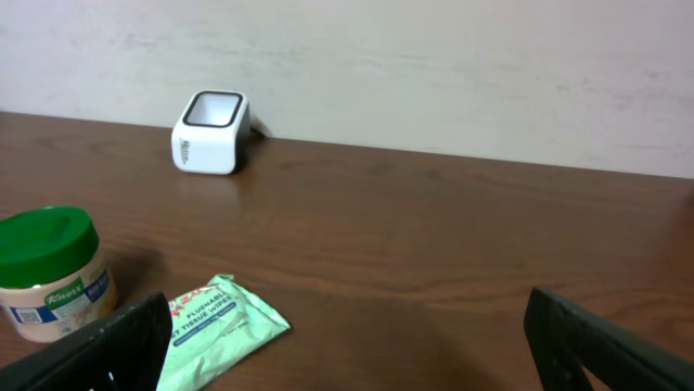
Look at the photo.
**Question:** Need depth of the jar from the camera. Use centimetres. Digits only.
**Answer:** 23.5

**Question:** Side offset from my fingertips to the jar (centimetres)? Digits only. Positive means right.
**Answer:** -19.3

